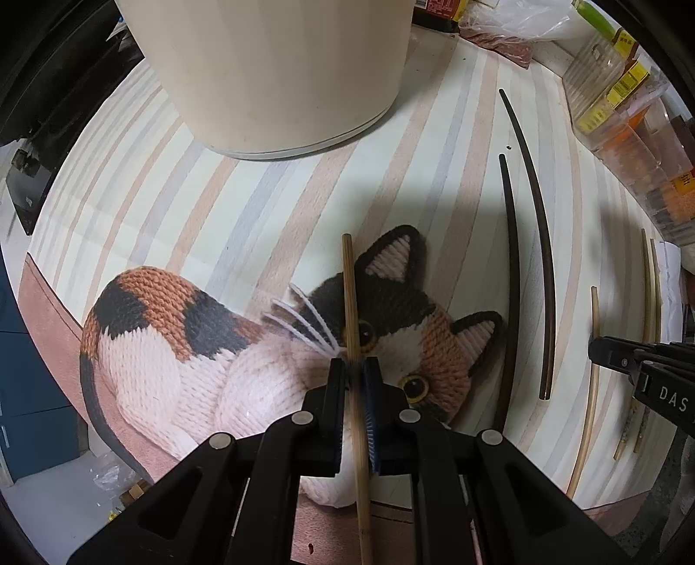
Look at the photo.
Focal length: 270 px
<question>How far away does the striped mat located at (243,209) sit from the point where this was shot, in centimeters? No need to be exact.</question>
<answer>~14 centimeters</answer>
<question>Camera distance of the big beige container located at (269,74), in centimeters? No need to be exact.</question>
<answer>~8 centimeters</answer>
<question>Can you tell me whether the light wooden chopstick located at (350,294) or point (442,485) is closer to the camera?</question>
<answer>Point (442,485)</answer>
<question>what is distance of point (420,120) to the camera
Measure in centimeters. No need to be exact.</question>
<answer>~14 centimeters</answer>
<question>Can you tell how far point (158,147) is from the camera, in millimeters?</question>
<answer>~143 millimeters</answer>
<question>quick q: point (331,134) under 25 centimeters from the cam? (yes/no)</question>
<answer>Yes</answer>
